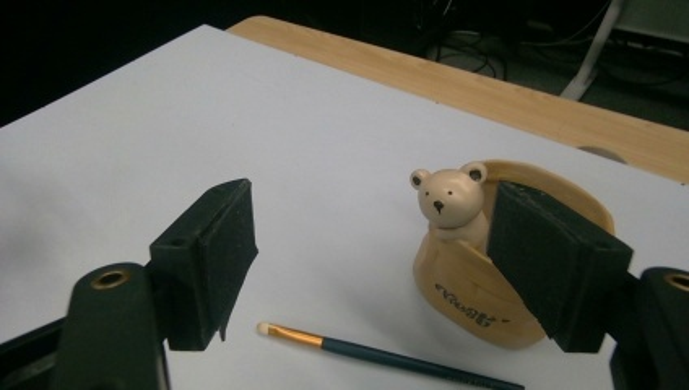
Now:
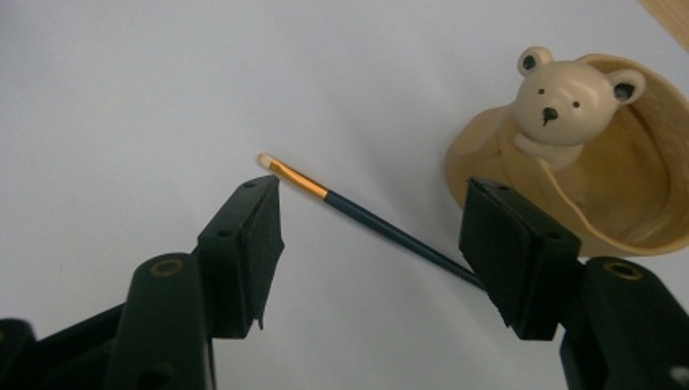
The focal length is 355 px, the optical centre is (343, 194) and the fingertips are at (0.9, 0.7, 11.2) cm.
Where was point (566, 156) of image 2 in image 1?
[475, 232]
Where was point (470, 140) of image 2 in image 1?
[421, 254]
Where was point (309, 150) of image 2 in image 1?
[299, 308]
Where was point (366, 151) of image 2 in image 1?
[346, 295]
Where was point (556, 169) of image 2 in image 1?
[475, 244]
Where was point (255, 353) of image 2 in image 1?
out of view
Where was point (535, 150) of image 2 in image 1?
[451, 235]
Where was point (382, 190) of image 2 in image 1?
[370, 323]
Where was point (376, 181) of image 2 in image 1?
[361, 317]
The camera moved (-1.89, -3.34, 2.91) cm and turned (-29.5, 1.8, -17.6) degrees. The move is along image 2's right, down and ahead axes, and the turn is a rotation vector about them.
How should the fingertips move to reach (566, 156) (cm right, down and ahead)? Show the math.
Match in image 1: (475, 232)
Lens distortion: small
With the camera's turn undone = (475, 232) rotated by (29.5, -1.8, 17.6) degrees = (480, 85)
Parallax in x = 480 - 566 = -86 px
Pixels from centre = 480 - 343 = 137 px
Depth = (focal length * move right - pixels from centre * move ahead) / parallax = (355 * (-1.89) - 137 * 2.91) / (-86) = (-670.95 - 398.67) / (-86) = -1069.62 / (-86) = 12.4 cm
Right of the camera = (x - centre x) * depth / focal length = (566 - 343) * 12.4 / 355 = 7.8 cm
Down from the camera = (y - centre y) * depth / focal length = (156 - 194) * 12.4 / 355 = -1.3 cm
From the fingertips = (right, down, depth) - fingertips = (7.8, -1.3, 12.4) - (0.9, 0.7, 11.2) = (6.9, -2.0, 1.2) cm
Between the fingers? no
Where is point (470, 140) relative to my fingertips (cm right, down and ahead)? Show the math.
Match in image 1: (421, 254)
Lens distortion: small
With the camera's turn undone = (421, 254) rotated by (29.5, -1.8, 17.6) degrees = (418, 89)
Parallax in x = 418 - 470 = -52 px
Pixels from centre = 418 - 343 = 75 px
Depth = (focal length * move right - pixels from centre * move ahead) / parallax = (355 * (-1.89) - 75 * 2.91) / (-52) = (-670.95 - 218.25) / (-52) = -889.2 / (-52) = 17.1 cm
Right of the camera = (x - centre x) * depth / focal length = (470 - 343) * 17.1 / 355 = 6.1 cm
Down from the camera = (y - centre y) * depth / focal length = (140 - 194) * 17.1 / 355 = -2.6 cm
From the fingertips = (right, down, depth) - fingertips = (6.1, -2.6, 17.1) - (0.9, 0.7, 11.2) = (5.2, -3.3, 5.9) cm
Between the fingers? no
